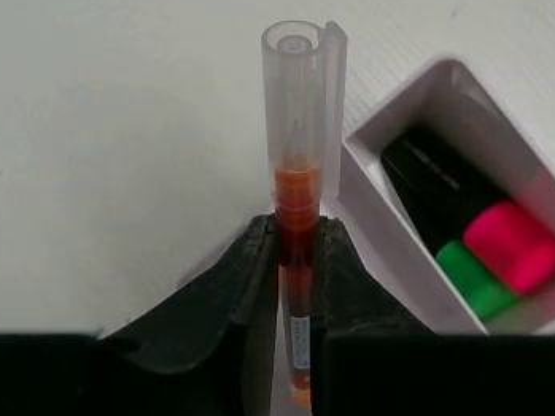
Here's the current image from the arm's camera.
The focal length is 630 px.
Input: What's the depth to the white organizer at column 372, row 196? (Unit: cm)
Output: 23.9 centimeters
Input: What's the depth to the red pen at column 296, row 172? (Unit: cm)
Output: 15.2 centimeters
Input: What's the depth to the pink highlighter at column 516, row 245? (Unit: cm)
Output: 23.8 centimeters
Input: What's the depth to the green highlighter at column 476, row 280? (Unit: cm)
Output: 25.5 centimeters
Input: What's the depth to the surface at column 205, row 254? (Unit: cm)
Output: 34.7 centimeters
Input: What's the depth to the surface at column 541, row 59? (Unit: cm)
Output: 32.6 centimeters
